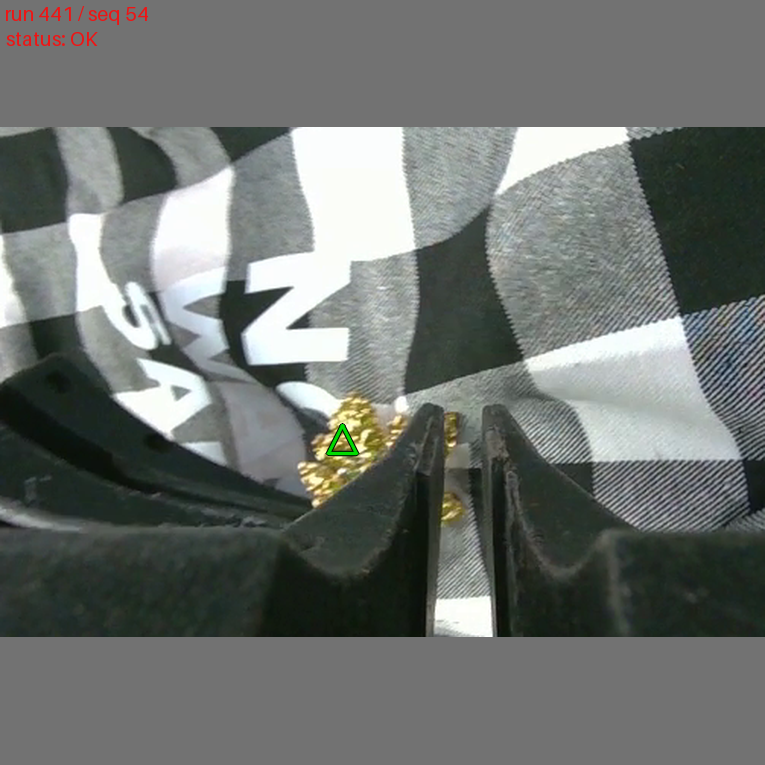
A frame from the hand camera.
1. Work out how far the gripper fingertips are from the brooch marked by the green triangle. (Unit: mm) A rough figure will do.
About 46 millimetres
